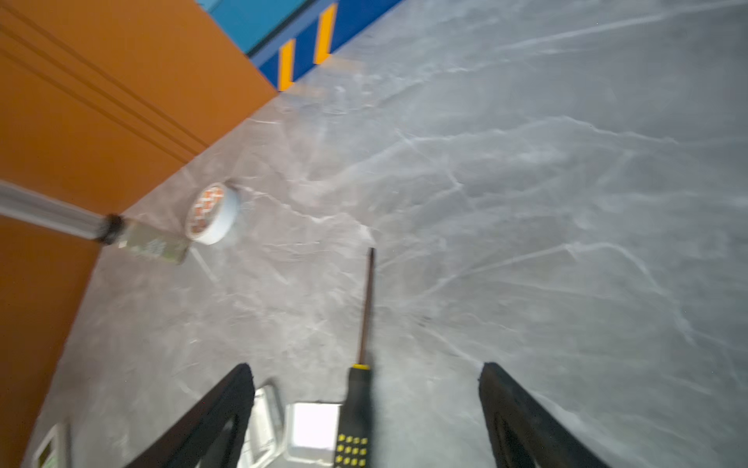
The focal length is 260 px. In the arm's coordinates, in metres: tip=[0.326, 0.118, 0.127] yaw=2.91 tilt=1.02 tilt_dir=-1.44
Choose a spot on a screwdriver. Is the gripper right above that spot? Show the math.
Screwdriver: pixel (357, 413)
Where the gripper would land: (447, 370)
Gap right in the image ~ -0.068 m
Gap up in the image ~ -0.027 m
Image right, in the arm's axes = (cos(yaw), sin(yaw)) = (cos(2.91), sin(2.91)) = (-0.973, 0.230)
Image up, in the arm's axes = (-sin(yaw), cos(yaw)) = (-0.230, -0.973)
Move = gap right * image right + gap up * image up = -0.068 * (-0.973, 0.230) + (-0.027) * (-0.230, -0.973) = (0.072, 0.011) m
Target = tip + move = (0.326, 0.118) + (0.072, 0.011) = (0.398, 0.129) m
Length of the move = sqrt(0.072**2 + 0.011**2) = 0.073 m
Lined up (within 0.02 m)? 0.073 >= 0.02, so no
